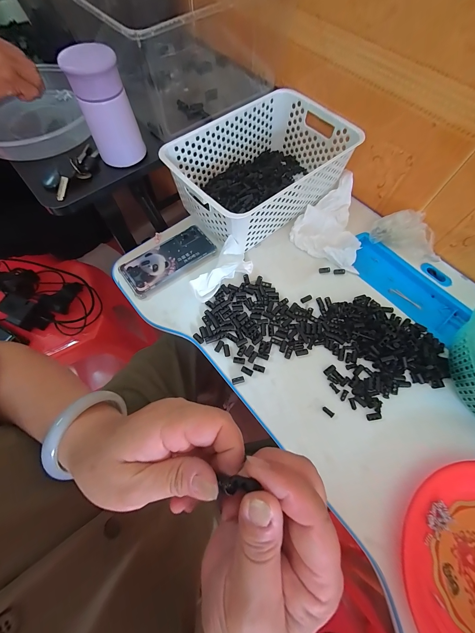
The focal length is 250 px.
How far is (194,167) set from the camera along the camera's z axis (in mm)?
481

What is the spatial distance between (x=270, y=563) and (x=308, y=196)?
0.499 m

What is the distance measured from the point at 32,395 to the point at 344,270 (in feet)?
1.564

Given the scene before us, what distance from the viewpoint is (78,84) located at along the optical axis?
1.057 feet

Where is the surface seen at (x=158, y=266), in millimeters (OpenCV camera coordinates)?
(-139, -89, 444)

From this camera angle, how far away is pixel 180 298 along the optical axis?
1.419 feet

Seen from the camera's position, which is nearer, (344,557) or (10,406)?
(10,406)

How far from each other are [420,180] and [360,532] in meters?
0.542

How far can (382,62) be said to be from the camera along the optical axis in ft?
1.265

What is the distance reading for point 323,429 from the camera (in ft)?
1.139

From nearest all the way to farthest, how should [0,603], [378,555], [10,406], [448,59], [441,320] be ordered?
[0,603]
[10,406]
[378,555]
[448,59]
[441,320]

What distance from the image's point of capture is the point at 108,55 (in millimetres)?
321

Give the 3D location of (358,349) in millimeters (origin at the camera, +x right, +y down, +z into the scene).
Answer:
(188, 51, 388)

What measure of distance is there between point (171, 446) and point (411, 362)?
0.381 meters

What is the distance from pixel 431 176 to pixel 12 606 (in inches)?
26.08

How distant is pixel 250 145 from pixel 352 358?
48.3 centimetres

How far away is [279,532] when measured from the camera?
12.5 cm

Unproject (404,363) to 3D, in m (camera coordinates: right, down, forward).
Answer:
(0.246, 0.069, 0.369)

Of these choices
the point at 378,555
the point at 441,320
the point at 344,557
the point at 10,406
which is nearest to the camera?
the point at 10,406

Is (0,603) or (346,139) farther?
(346,139)

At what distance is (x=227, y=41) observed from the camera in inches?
21.31

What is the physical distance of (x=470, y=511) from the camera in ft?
1.040

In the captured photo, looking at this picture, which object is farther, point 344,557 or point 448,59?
point 344,557
